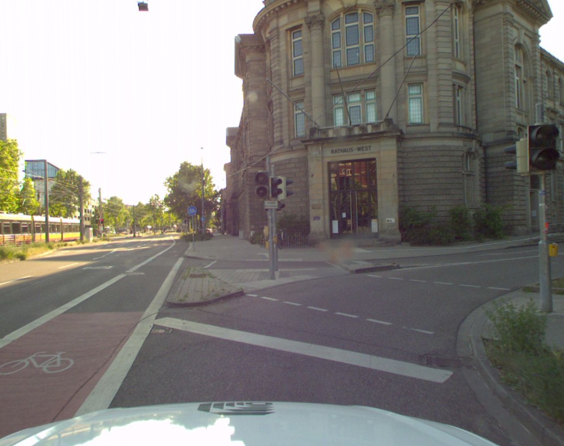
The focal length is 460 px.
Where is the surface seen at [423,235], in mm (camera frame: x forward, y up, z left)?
(28309, -745, -8140)

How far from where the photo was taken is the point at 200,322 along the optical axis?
24.2 ft

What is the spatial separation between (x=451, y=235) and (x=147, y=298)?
22138 millimetres

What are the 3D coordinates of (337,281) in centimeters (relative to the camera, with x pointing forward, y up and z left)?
(1244, -155, -139)

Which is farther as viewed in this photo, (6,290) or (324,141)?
(324,141)

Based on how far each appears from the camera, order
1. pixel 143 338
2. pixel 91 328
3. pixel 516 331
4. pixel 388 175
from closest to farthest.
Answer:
pixel 516 331, pixel 143 338, pixel 91 328, pixel 388 175

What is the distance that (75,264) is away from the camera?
20.1 meters

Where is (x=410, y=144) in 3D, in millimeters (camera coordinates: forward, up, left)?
(30439, 4910, -7902)

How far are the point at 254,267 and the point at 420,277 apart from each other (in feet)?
21.3

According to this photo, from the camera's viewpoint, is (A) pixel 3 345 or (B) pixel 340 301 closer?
(A) pixel 3 345

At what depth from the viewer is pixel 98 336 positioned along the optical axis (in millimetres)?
6234

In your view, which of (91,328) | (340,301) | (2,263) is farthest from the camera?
(2,263)

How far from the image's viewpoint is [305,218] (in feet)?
106

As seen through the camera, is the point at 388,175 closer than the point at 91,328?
No

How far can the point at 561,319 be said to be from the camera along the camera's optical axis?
7.60 m

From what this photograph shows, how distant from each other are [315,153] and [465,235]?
10.3 meters

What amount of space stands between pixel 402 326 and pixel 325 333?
4.25 ft

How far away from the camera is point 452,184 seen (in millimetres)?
30504

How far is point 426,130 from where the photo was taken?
30.8 metres

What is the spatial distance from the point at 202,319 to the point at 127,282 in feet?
20.5

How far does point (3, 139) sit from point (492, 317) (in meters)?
78.7

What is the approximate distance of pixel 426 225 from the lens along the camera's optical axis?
2858 centimetres

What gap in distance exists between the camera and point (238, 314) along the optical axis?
7976mm
